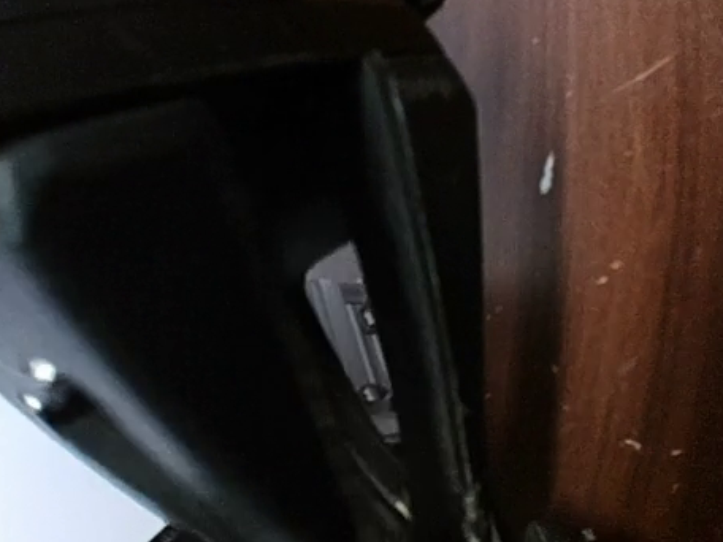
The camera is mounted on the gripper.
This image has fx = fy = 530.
> Is the surface at (514, 133) nearer the camera than the surface at (712, 238) is? (yes/no)
No.
> Does the camera see the surface at (524, 252) from a shorter distance than the surface at (419, 43)? (yes/no)
No.
> Judging from the image, how far is the surface at (660, 412) from the surface at (696, 206) in cm?
3.6 cm.
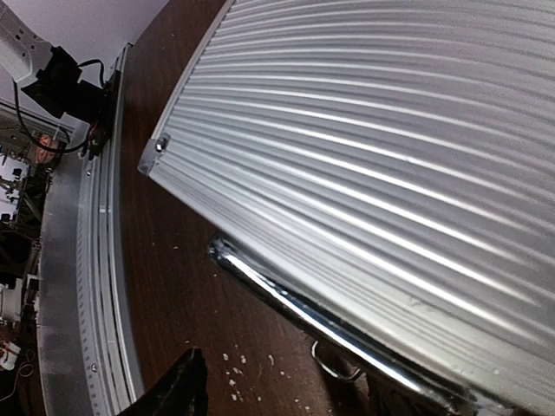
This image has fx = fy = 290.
> Is the surface at (79, 182) nearer the camera than the surface at (122, 181) is? (yes/no)
No.
> Does the camera see the surface at (342, 380) from a shorter distance than the surface at (102, 92)? (yes/no)
Yes.
> Judging from the image, how far is the surface at (46, 267) from the surface at (342, 380) in cm?
62.1 cm.
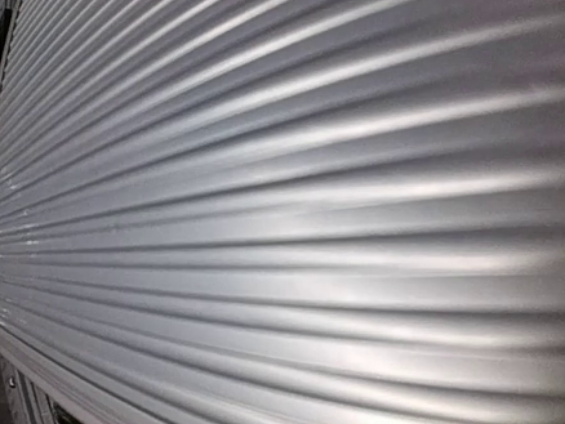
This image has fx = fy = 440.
> Is the surface at (532, 88) nearer the camera than the surface at (18, 384) is? (yes/no)
Yes.
> Judging from the image, how far is the surface at (18, 384) from the surface at (534, 22) in cm?
36.8 cm.
